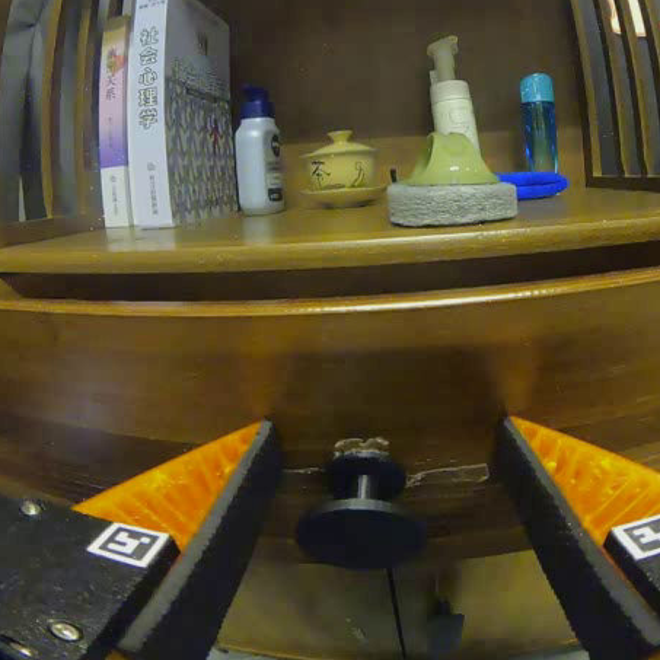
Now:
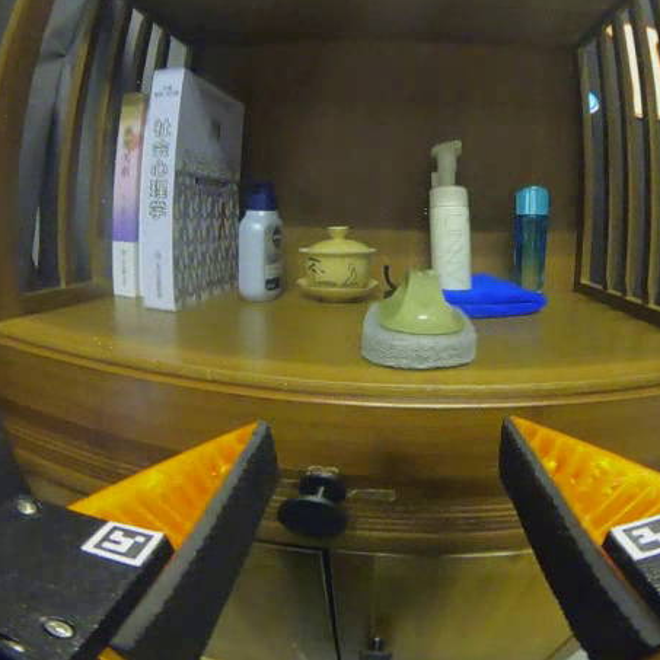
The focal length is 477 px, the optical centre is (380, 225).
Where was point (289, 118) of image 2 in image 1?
[275, 40]
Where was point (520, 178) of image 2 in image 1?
[521, 71]
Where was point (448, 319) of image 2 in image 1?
[483, 171]
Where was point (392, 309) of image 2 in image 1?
[417, 171]
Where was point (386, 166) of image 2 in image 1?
[382, 74]
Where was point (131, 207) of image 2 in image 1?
[119, 128]
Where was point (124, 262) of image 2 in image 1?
[115, 190]
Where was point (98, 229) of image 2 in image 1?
[85, 161]
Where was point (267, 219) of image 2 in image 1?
[264, 126]
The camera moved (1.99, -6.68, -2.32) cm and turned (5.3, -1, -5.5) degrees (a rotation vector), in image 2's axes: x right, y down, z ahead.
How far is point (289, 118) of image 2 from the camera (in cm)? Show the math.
In image 1: (275, 40)
Lens distortion: too large to triangulate
Estimated depth ≈ 59.6 cm
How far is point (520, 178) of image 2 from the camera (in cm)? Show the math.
In image 1: (521, 71)
Lens distortion: too large to triangulate
Estimated depth ≈ 58.0 cm
